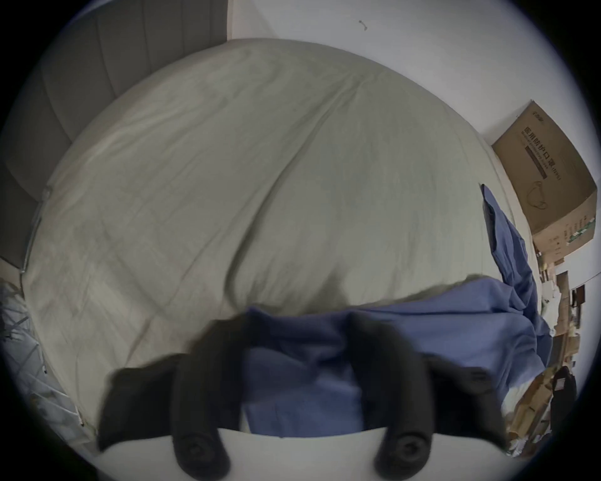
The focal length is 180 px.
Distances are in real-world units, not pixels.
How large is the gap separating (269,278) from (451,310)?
164 millimetres

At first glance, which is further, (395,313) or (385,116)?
(385,116)

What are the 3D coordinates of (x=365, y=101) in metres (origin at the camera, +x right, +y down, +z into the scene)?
(0.101, -0.220, 0.211)

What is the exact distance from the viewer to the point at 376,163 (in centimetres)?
15.5

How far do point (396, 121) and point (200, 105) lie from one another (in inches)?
10.79

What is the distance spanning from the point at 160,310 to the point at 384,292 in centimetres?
15.1

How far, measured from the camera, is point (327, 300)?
10.6cm

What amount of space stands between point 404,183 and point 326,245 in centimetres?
11.1

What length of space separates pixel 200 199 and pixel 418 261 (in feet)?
0.58

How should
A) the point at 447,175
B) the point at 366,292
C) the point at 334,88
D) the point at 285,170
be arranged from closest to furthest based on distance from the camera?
the point at 366,292, the point at 285,170, the point at 447,175, the point at 334,88

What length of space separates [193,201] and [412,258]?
0.572ft

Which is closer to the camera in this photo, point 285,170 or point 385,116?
point 285,170

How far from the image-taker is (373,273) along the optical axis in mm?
116

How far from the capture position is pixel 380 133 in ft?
0.59

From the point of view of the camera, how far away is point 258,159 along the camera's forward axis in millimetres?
134

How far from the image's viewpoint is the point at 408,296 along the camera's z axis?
0.11 m

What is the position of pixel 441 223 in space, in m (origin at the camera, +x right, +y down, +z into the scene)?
(0.145, -0.018, 0.146)

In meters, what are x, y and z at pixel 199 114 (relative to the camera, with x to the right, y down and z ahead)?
(-0.116, -0.146, 0.149)

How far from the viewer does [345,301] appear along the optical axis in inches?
4.20

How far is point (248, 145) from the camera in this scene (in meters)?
0.14

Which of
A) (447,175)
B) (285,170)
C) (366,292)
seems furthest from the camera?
(447,175)

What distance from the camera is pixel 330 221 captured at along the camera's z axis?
0.407 feet

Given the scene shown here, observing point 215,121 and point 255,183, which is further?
point 215,121
